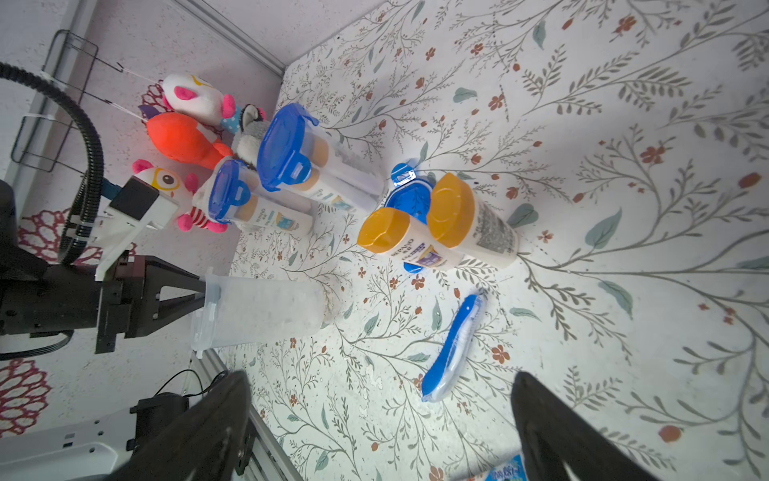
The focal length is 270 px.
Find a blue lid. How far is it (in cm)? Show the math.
Pixel: (284, 166)
Opposite edges: (281, 183), (293, 103)
Size in the image = √((293 − 281)² + (183 − 103)²) = 81 px
True size ≈ 8.2 cm
Depth = focal length × true size ÷ size in the image = 270 × 8.2 ÷ 81 = 27.3 cm
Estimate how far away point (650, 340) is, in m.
0.18
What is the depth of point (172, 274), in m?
0.28
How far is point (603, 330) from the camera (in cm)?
19.6
